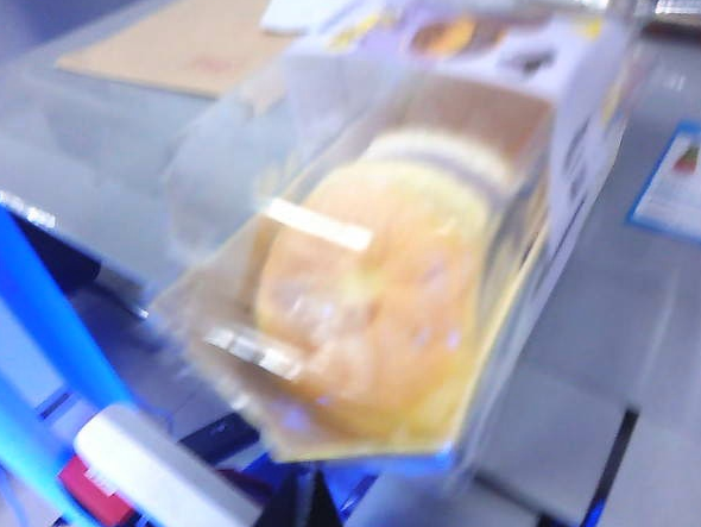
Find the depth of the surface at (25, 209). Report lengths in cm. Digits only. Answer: 20.8
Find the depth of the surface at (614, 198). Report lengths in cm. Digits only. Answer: 17.1
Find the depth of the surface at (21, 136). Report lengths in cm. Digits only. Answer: 25.1
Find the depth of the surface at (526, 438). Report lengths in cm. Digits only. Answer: 11.8
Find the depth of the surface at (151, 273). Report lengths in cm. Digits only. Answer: 17.2
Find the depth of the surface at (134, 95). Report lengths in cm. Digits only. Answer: 26.7
